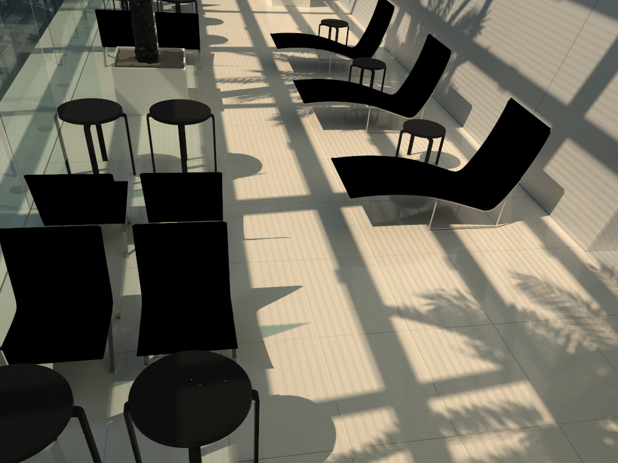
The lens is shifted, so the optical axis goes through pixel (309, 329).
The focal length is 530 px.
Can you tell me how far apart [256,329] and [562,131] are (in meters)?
4.61

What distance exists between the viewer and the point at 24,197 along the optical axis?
17.9 feet

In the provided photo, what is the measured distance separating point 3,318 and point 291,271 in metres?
2.54

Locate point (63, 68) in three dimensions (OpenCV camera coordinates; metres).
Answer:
(-3.39, -3.60, 7.26)

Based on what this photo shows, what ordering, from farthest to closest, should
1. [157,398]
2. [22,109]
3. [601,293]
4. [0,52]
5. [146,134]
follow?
[146,134] > [601,293] > [22,109] > [0,52] > [157,398]

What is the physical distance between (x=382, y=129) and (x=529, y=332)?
4525 mm

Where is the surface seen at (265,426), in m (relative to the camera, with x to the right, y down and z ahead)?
(-0.31, 0.70, 3.77)

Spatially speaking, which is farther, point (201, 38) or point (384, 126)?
point (201, 38)

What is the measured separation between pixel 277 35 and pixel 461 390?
833 cm

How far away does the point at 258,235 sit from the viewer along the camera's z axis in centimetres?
558

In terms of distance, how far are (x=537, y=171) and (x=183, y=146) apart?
437cm

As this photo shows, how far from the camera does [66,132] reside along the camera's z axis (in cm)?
705

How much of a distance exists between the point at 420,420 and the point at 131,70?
6.32 m

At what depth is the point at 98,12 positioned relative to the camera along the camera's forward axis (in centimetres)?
853

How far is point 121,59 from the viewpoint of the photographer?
24.8ft

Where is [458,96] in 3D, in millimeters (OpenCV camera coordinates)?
(2415, -3763, 8505)

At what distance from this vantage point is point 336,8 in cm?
1378

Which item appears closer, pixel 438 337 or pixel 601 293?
pixel 438 337

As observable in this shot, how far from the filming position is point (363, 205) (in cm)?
622

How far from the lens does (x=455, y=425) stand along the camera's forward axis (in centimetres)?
391

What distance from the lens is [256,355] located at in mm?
4274

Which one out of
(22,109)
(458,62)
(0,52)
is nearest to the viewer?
(0,52)

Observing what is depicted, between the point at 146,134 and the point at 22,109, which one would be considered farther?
the point at 146,134
